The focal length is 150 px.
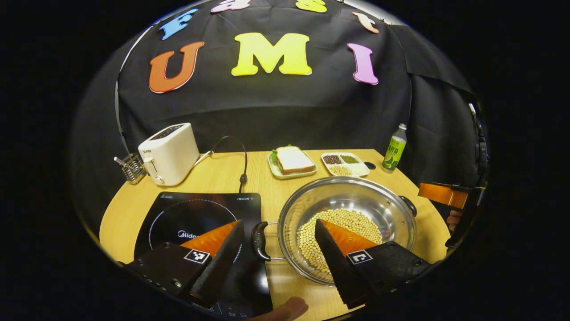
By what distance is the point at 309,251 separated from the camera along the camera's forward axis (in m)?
0.169

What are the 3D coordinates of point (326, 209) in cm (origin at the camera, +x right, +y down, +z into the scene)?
(8.3, 10.4, 25.3)

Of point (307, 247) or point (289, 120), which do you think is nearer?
point (307, 247)

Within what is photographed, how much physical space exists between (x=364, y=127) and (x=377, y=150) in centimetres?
19.0

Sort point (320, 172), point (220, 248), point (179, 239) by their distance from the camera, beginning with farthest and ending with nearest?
point (320, 172) → point (179, 239) → point (220, 248)

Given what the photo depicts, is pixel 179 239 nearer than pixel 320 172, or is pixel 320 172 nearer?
pixel 179 239

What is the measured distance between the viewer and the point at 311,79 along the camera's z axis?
521 millimetres

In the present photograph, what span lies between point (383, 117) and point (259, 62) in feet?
2.254

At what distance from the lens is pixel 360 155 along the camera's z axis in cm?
49.0

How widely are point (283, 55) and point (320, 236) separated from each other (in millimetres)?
710

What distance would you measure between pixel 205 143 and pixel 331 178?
23.52 inches

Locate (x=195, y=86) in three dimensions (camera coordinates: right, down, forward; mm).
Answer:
(-395, -381, 457)

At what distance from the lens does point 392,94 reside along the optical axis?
525 mm

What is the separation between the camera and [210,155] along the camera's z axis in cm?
52.0

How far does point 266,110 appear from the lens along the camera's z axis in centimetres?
57.3

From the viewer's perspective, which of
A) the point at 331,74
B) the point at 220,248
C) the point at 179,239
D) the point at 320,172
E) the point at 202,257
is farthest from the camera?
the point at 331,74

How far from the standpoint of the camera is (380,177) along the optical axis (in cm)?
36.2

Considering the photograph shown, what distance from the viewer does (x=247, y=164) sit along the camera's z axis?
1.547 ft

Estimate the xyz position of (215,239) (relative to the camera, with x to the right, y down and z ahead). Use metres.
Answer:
(-0.059, 0.076, 0.096)

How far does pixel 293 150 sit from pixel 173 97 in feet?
2.060

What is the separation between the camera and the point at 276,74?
1.654 feet

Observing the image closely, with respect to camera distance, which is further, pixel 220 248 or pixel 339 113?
pixel 339 113

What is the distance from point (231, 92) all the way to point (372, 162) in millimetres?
646
